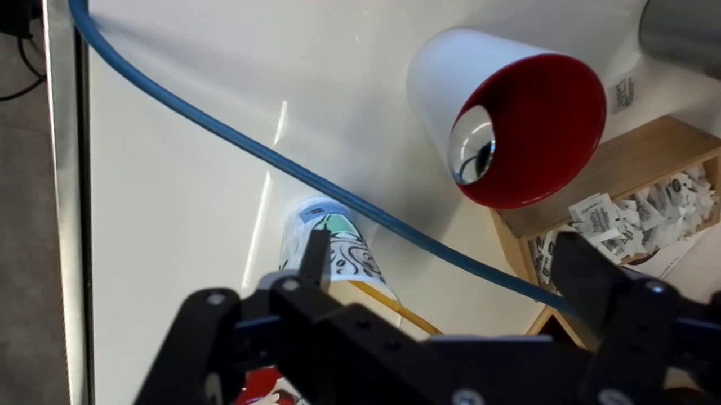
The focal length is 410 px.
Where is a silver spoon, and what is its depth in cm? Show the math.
Pixel: (471, 142)
Edges: (471, 108), (471, 183)
Apparent size = 183 − 108 = 75 px
Actual size ≈ 3.8 cm
Distance from the camera = focal length × actual size ÷ apparent size = 410 × 3.8 ÷ 75 = 20.8 cm
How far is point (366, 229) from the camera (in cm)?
37.9
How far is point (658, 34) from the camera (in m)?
0.30
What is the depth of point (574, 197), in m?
0.34
